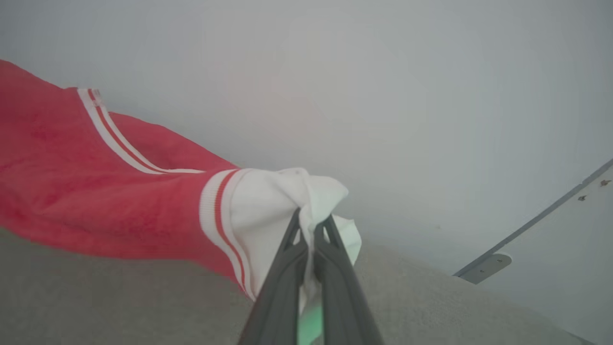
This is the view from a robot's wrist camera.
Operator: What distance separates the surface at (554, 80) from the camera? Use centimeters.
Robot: Approximately 26.5 centimeters.
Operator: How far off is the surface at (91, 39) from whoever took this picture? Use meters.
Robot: The depth is 0.396 meters.
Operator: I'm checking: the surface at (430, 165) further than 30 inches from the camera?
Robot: no
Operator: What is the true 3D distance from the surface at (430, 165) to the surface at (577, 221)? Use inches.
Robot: Roughly 12.0 inches.
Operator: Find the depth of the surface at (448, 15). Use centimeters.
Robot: It's roughly 25.8 centimeters from the lens.
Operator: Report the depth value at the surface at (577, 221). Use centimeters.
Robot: The surface at (577, 221) sits about 40.4 centimeters away.
